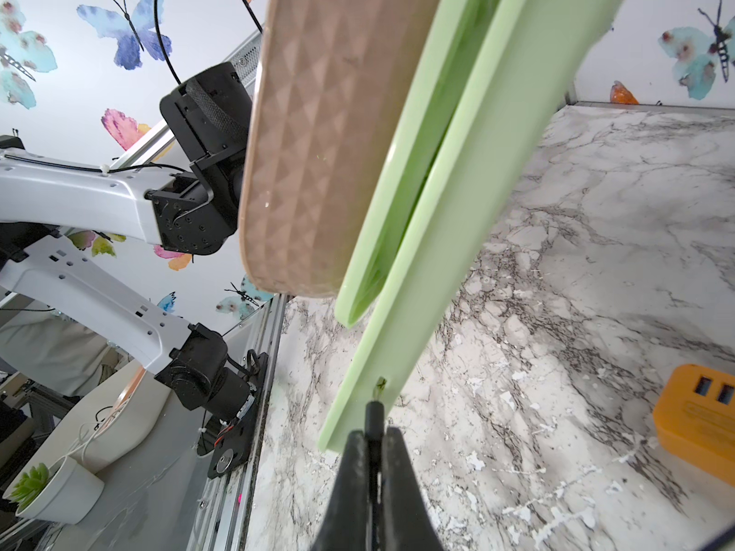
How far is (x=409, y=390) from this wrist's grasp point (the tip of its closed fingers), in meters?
0.273

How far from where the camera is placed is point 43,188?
27.4 centimetres

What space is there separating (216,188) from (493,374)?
31.0 centimetres

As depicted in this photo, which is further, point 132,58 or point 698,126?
point 132,58

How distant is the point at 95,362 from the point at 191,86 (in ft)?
5.105

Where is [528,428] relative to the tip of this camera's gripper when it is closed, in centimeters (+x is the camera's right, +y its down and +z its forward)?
(13.6, 7.0, 16.5)

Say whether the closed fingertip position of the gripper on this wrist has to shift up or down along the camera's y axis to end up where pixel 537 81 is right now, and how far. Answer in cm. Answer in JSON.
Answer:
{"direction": "up", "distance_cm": 8.3}

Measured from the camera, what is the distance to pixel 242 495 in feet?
1.280

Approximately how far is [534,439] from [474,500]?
0.067 metres

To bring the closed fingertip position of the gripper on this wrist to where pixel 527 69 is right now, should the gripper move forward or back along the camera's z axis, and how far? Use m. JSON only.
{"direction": "back", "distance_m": 0.041}

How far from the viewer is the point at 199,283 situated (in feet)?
2.416

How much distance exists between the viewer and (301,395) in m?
0.460

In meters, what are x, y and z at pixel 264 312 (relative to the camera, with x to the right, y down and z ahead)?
(-0.246, 0.081, 0.737)

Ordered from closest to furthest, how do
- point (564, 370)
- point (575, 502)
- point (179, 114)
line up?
point (575, 502), point (179, 114), point (564, 370)

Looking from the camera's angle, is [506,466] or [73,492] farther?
[73,492]

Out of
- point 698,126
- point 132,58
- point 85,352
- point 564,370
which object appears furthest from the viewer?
point 85,352

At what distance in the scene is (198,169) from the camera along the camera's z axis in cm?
25.9

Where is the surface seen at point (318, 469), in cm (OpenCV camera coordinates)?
(-5.6, 20.7, 35.2)

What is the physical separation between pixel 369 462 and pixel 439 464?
24.1 centimetres

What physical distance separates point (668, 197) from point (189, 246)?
0.498 m

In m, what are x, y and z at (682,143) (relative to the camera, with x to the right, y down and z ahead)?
(0.383, -0.150, 0.374)

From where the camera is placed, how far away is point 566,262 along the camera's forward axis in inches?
13.84

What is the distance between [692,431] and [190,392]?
503 millimetres

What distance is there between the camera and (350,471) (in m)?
0.076

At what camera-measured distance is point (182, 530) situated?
0.409 m

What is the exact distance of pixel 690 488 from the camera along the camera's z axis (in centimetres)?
18.9

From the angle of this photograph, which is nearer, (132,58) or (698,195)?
(698,195)
